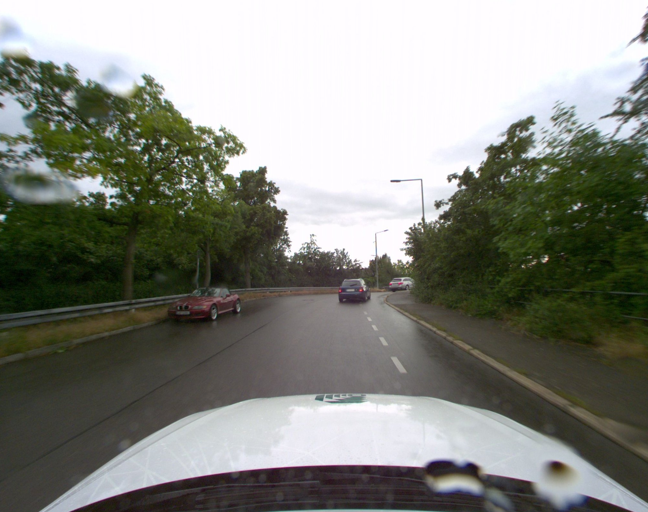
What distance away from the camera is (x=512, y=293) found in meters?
10.00

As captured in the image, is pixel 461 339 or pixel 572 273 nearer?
pixel 461 339

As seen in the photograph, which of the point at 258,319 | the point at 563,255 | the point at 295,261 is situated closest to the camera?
the point at 563,255

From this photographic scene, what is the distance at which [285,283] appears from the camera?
113 feet

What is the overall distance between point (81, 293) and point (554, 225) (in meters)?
17.2

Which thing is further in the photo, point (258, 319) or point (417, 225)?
point (417, 225)

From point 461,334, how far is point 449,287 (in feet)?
26.1

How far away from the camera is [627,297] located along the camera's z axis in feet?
19.4

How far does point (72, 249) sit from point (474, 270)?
17.0 metres

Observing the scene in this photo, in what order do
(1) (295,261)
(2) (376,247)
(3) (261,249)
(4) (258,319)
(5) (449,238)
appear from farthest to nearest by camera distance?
(2) (376,247)
(1) (295,261)
(3) (261,249)
(5) (449,238)
(4) (258,319)

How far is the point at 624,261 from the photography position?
5844mm

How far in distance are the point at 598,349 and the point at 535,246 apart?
8.67 ft

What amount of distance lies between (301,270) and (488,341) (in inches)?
1201

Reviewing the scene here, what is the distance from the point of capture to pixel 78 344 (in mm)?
7988

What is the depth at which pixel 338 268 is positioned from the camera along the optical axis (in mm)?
42365

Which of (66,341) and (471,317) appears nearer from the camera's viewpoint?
(66,341)

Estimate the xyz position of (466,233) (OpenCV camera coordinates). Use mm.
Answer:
(5852, -912, 12706)

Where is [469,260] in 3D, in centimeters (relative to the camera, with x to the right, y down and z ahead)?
(658, 22, 1387)

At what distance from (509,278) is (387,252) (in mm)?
44856

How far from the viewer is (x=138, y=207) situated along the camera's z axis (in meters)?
11.0

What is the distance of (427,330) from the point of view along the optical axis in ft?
27.8

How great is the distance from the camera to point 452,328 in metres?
8.09

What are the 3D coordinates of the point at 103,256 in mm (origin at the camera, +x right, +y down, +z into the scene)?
(-10307, 58, 15087)
